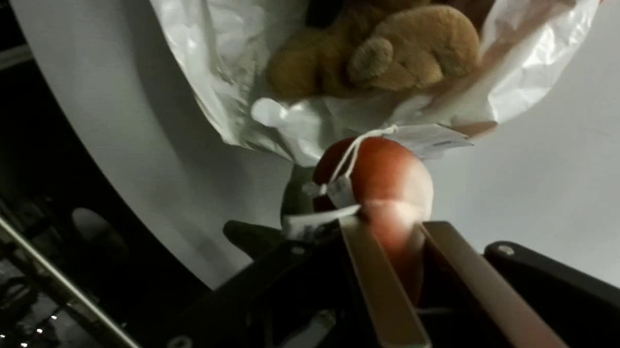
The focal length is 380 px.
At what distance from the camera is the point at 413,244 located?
0.13 metres

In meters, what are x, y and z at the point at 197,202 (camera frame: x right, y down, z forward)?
(-0.151, 0.038, 0.509)

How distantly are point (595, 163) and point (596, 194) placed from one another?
26mm

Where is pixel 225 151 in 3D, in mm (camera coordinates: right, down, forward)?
(-95, -25, 428)

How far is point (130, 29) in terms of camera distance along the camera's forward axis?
0.39 metres

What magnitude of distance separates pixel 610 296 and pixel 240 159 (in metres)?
0.36

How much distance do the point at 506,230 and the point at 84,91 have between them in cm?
50.3

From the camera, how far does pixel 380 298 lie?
0.296 feet

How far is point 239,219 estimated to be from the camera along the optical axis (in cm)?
48.8

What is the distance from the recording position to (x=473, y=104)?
0.17 m

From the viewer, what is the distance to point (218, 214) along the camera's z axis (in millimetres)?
502

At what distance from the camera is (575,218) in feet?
0.96

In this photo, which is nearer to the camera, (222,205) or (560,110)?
(560,110)

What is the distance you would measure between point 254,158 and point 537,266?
0.33 metres

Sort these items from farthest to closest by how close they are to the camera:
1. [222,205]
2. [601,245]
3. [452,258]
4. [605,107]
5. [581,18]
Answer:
[222,205] → [601,245] → [605,107] → [581,18] → [452,258]

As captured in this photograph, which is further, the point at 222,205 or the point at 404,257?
the point at 222,205

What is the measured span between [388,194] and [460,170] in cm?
20.5

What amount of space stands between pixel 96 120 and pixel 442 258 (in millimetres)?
517

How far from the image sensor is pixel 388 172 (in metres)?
0.13

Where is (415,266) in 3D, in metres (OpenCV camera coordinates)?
(0.037, 0.032, 0.134)

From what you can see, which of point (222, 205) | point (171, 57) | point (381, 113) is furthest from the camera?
point (222, 205)

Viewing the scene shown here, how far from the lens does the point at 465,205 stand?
1.075 feet
